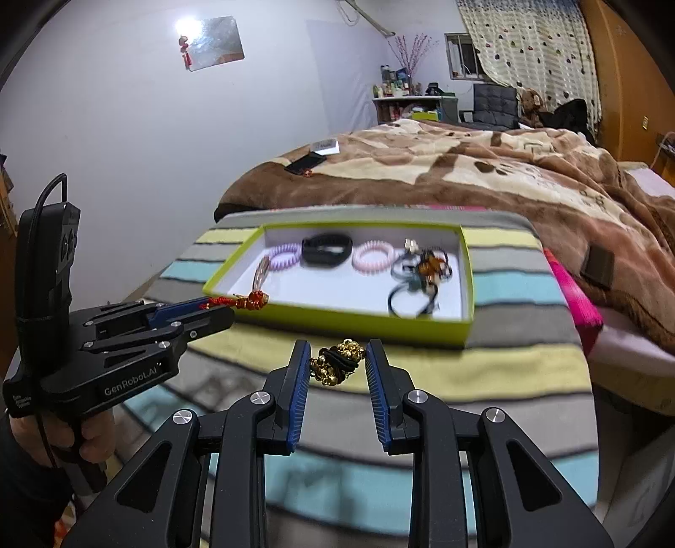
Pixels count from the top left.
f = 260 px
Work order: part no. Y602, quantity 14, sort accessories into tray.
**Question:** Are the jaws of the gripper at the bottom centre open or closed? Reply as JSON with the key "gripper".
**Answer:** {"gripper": "open"}

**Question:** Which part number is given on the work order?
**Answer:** The part number is Y602.

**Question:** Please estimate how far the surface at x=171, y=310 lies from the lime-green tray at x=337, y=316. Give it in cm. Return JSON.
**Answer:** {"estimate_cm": 13.5}

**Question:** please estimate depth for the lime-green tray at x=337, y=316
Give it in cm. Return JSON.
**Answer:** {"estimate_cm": 21.7}

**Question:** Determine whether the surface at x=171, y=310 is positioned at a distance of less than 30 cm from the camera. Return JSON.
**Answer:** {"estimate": true}

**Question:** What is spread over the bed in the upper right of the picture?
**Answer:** It is a thick brown and cream patterned blanket.

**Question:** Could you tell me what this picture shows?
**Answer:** A bedroom with a striped cloth in the foreground holding a shallow green-edged tray of hair ties and bands, with one black gripper in front around a gold and black item and another held by a hand at the left.

